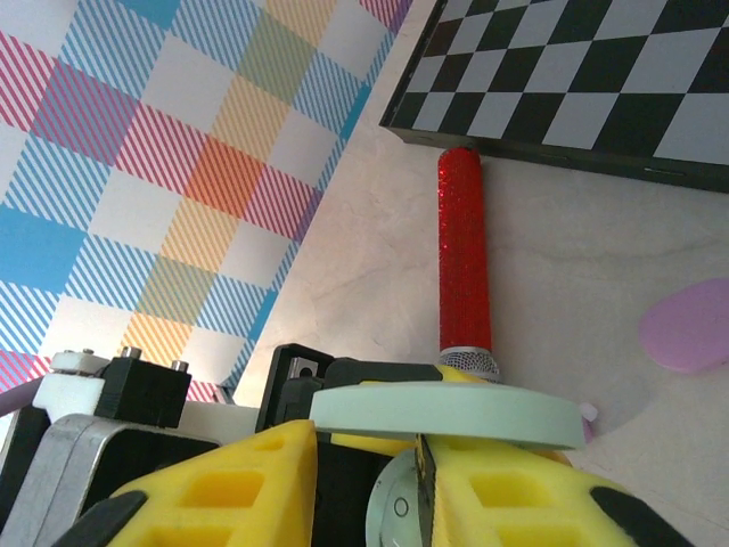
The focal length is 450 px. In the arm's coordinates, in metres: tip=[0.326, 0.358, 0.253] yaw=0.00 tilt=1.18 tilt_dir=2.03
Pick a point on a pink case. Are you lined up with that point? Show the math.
Pink case: at (685, 329)
Spot straight below the gripper: (366, 443)
Offset right in the image ≈ 0.026 m
Offset up in the image ≈ 0.076 m
Image right, in the arm's axes = (cos(yaw), sin(yaw)) = (cos(0.00), sin(0.00)) = (1.000, 0.000)
Image up, in the arm's axes = (-sin(yaw), cos(yaw)) = (0.000, 1.000)
Move = offset right × image right + offset up × image up = 0.026 × (1.000, 0.000) + 0.076 × (0.000, 1.000) = (0.026, 0.076) m
Goal = tip + move = (0.326, 0.358) + (0.026, 0.076) = (0.352, 0.434) m
Distance to move = √(0.026² + 0.076²) = 0.080 m
Lined up (within 0.02 m)? 0.080 ≥ 0.02, so no
